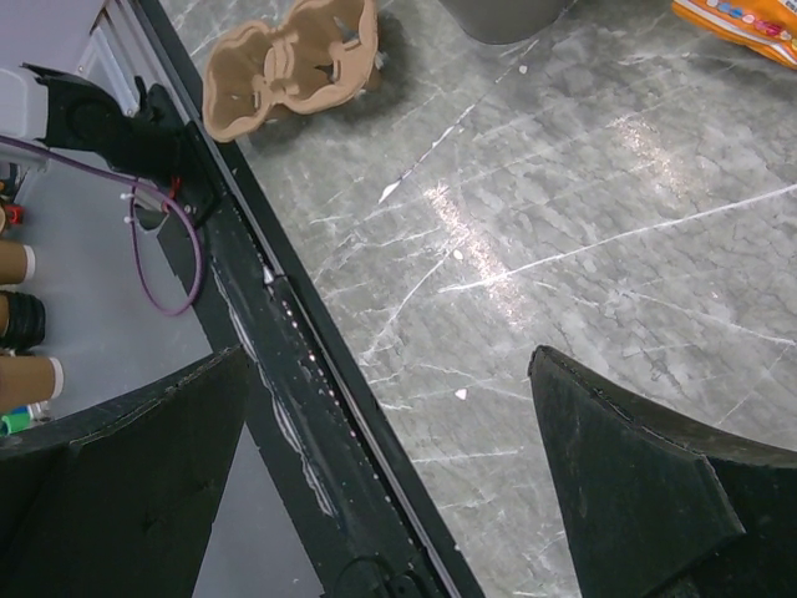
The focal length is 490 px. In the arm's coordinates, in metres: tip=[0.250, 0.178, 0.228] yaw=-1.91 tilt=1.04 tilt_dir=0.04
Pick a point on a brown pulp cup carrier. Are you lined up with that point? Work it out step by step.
Brown pulp cup carrier: at (308, 65)
Where the gripper would land if it went straight down: (575, 336)
Offset right in the picture ≈ -0.219 m
Offset up in the picture ≈ 0.239 m
Picture right, in the arm's axes = (cos(yaw), sin(yaw)) = (cos(-1.91), sin(-1.91)) = (-0.333, -0.943)
Picture up, in the arm's axes = (-sin(yaw), cos(yaw)) = (0.943, -0.333)
Move = offset right * picture right + offset up * picture up = -0.219 * (-0.333, -0.943) + 0.239 * (0.943, -0.333) = (0.298, 0.127) m
Target = tip + move = (0.250, 0.178) + (0.298, 0.127) = (0.548, 0.305) m
Length of the move = sqrt(0.298^2 + 0.127^2) = 0.324 m
Lined up (within 0.02 m)? 0.324 >= 0.02, so no
